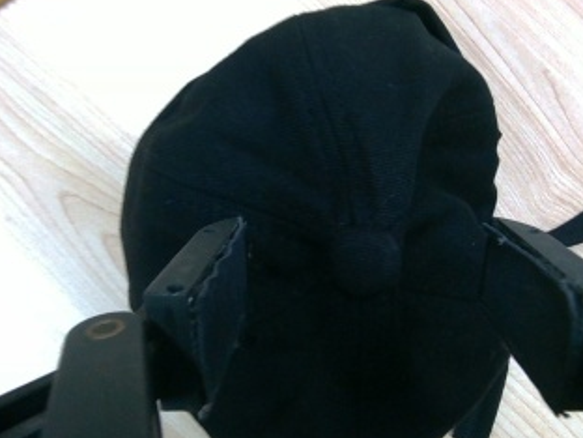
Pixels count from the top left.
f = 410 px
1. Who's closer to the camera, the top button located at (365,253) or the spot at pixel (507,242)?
spot at pixel (507,242)
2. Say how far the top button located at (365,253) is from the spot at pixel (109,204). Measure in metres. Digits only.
0.15
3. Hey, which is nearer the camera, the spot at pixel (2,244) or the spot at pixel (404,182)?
spot at pixel (404,182)
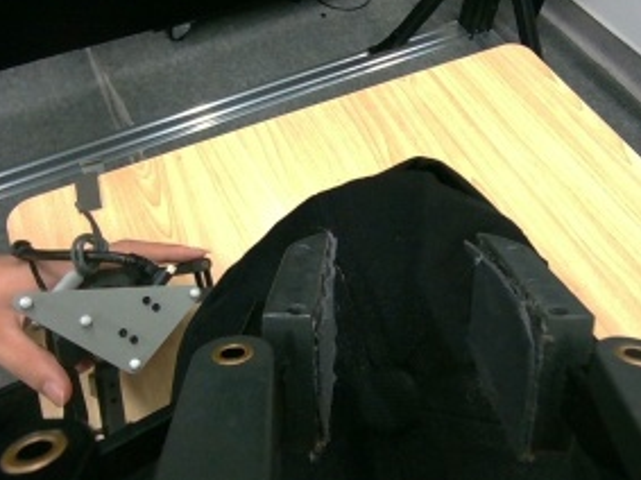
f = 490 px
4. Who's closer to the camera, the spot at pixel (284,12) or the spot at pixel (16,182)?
spot at pixel (16,182)
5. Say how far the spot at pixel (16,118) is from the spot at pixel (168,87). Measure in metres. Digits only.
0.40
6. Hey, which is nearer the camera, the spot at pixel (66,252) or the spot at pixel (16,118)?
spot at pixel (66,252)
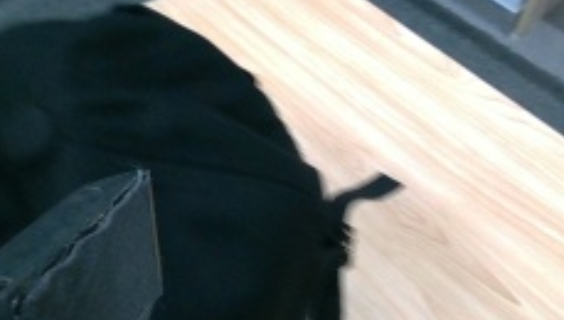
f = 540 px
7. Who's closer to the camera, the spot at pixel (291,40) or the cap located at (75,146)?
cap located at (75,146)
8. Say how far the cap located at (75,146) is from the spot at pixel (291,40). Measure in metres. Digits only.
0.45
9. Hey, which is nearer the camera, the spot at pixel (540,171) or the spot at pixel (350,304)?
spot at pixel (350,304)
